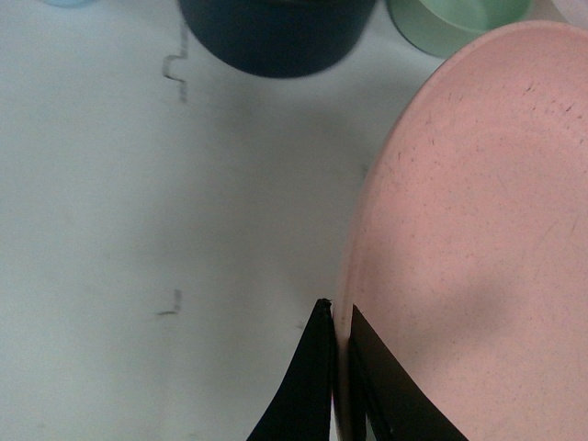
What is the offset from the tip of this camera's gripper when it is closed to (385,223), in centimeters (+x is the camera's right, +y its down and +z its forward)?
(2.2, -2.2, 2.4)

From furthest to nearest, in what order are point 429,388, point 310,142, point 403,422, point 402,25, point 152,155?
point 402,25, point 310,142, point 152,155, point 429,388, point 403,422

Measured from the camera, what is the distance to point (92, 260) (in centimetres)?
23.2

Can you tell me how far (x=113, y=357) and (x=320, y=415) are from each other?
20.0cm

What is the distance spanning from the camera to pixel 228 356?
23.1cm

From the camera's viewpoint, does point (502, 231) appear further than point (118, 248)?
No

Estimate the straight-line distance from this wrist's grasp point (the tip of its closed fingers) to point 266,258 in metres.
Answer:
0.152

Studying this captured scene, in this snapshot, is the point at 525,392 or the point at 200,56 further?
the point at 200,56

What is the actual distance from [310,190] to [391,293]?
154 mm

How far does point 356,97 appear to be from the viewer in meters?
0.298

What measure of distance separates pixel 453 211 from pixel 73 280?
0.724 ft

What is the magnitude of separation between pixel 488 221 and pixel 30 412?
258 millimetres

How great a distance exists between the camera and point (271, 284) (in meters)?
0.247

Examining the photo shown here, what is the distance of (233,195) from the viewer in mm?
259

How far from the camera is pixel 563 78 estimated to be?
0.157 metres

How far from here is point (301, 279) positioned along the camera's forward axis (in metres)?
0.251

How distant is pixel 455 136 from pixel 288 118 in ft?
0.535

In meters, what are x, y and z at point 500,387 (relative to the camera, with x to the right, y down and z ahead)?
(0.081, 0.063, 0.143)

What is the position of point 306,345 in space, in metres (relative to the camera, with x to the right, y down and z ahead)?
(0.003, 0.026, 0.080)

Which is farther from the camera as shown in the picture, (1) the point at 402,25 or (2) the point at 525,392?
(1) the point at 402,25

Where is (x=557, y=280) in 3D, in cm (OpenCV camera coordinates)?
(11.6, 2.4, 16.0)

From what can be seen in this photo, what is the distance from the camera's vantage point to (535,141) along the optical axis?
0.164 metres

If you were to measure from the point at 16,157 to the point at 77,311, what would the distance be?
113mm

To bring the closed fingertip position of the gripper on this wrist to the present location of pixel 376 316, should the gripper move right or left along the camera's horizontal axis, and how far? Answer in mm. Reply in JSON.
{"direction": "right", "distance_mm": 18}

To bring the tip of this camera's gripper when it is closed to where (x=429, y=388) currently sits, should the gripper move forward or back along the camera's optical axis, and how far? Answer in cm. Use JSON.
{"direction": "forward", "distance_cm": 2.8}

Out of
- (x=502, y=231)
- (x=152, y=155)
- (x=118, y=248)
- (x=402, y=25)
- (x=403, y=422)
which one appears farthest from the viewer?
(x=402, y=25)

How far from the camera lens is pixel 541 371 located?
0.152 meters
